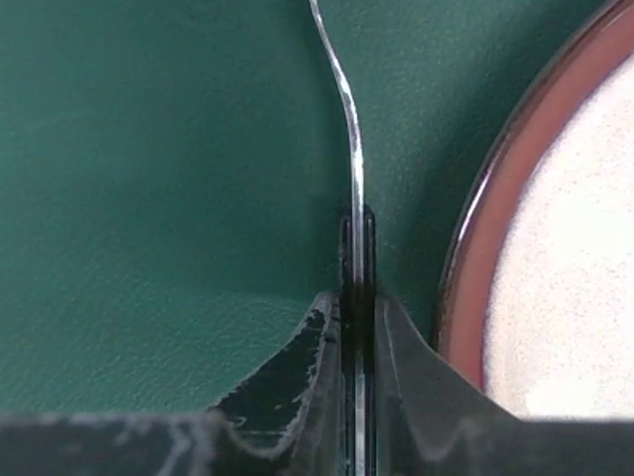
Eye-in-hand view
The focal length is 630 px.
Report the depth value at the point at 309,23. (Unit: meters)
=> 0.144 meters
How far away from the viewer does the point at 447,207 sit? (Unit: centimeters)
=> 15.3 centimeters
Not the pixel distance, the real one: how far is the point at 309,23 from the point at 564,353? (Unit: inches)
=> 4.0 inches
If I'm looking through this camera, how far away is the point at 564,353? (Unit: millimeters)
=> 151 millimeters
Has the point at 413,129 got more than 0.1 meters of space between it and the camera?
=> yes
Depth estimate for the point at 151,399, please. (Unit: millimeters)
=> 160 millimeters
